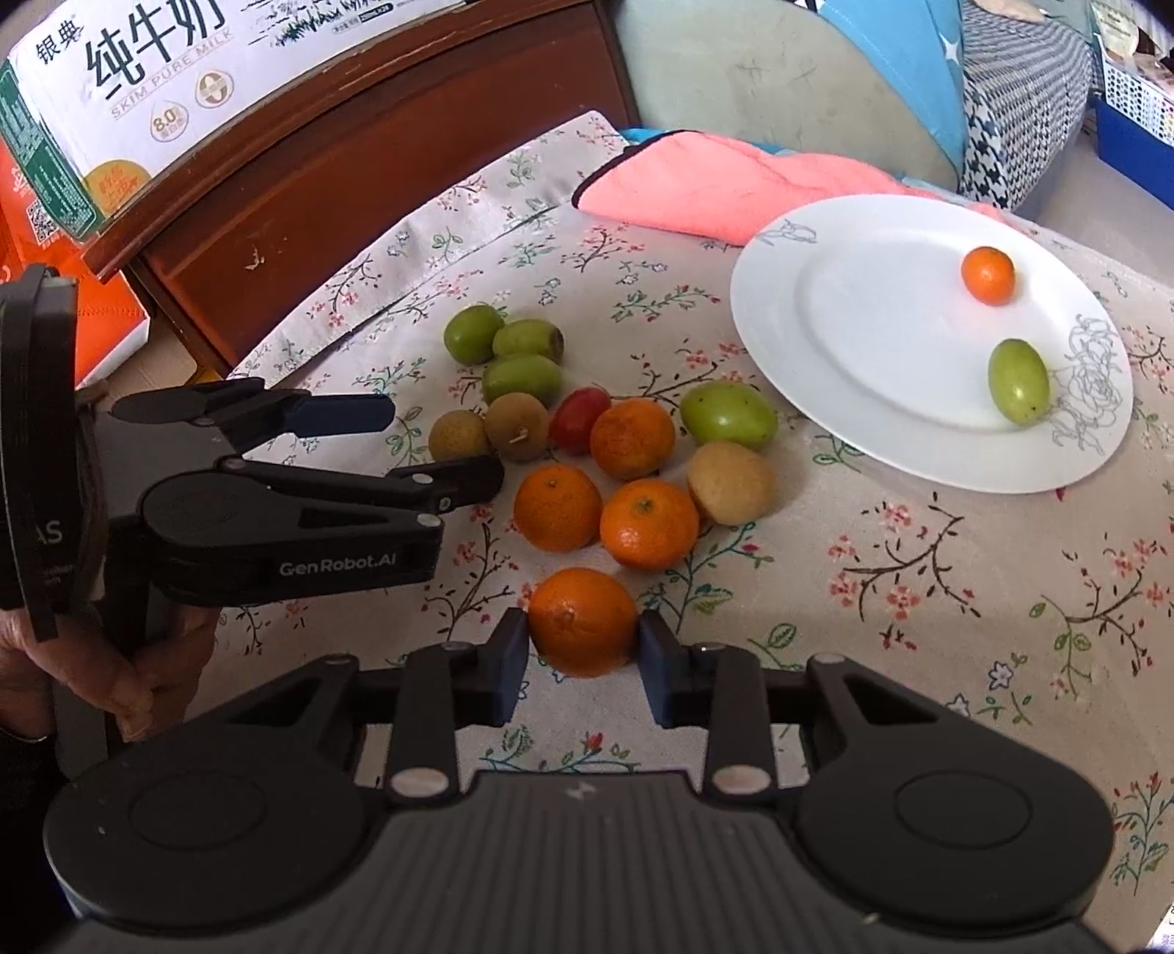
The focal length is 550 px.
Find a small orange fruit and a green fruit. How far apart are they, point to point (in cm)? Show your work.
Small orange fruit: at (633, 435), depth: about 19.3 cm
Green fruit: at (719, 409), depth: about 18.9 cm
Gap across the image: about 3.2 cm
Depth gap = 19.3 - 18.9 = 0.4 cm
Total distance = sqrt(gap across the image^2 + depth gap^2) = sqrt(3.2^2 + 0.4^2) = 3.2 cm
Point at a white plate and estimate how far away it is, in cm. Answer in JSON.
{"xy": [858, 316], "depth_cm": 22.0}
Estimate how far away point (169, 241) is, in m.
0.265
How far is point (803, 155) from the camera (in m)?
0.289
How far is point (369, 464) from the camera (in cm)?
26.4
